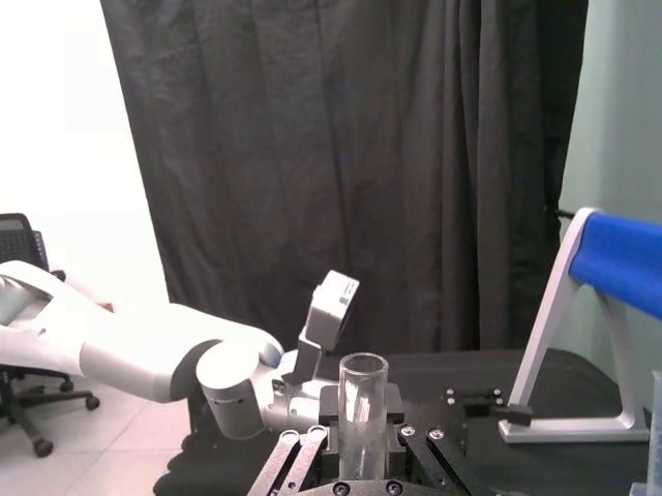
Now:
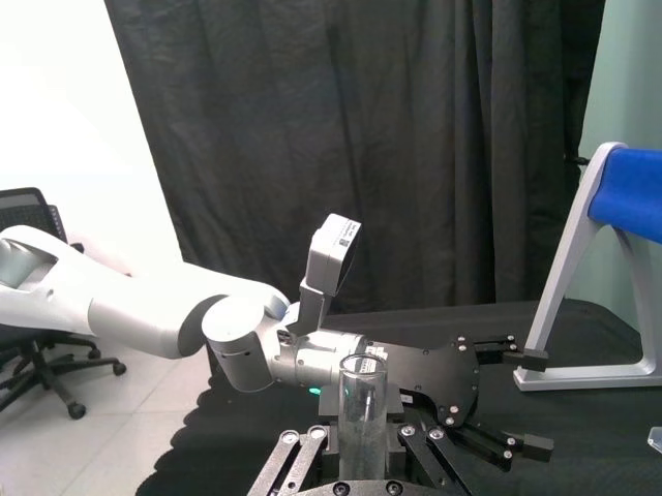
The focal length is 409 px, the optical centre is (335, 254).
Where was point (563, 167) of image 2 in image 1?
[544, 220]
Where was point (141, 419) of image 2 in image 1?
[111, 458]
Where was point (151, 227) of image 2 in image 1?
[137, 258]
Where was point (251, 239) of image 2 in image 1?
[239, 275]
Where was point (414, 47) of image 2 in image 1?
[405, 100]
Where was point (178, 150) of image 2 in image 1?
[171, 184]
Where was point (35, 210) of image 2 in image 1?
[19, 235]
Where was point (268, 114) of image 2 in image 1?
[262, 154]
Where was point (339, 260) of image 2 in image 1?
[339, 318]
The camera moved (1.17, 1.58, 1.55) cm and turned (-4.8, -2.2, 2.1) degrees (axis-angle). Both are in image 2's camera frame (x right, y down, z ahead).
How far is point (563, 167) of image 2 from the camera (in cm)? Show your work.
Match in image 1: (544, 220)
Lens distortion: small
Corrected for the turn = (544, 220) rotated by (4.8, 2.2, -2.1) degrees = (565, 176)
Parallax in y = 176 - 167 = 9 px, too small to triangulate
Depth ≈ 76.7 cm
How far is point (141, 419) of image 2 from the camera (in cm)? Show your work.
Match in image 1: (111, 458)
Lens distortion: small
Corrected for the turn = (111, 458) rotated by (4.8, 2.2, -2.1) degrees = (145, 421)
Parallax in x = 145 - 141 = 4 px, too small to triangulate
Depth ≈ 169.4 cm
